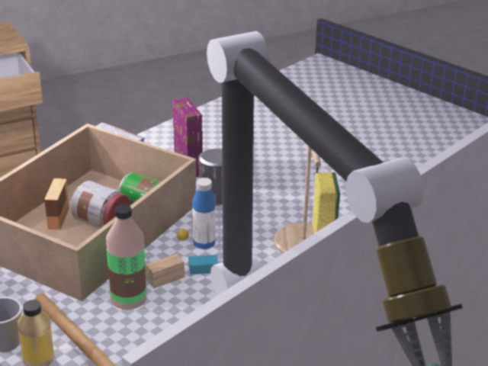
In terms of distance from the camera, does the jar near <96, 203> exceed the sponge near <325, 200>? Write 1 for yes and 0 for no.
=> 1
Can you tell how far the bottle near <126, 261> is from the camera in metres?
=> 1.70 metres.
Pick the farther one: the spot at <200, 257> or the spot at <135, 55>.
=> The spot at <135, 55>.
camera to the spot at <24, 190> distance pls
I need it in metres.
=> 1.99 metres.
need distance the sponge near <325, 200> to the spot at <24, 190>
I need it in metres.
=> 0.72 metres.
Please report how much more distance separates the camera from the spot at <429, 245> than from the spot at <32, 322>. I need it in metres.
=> 0.29 metres.
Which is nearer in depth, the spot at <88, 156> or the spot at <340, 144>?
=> The spot at <340, 144>.
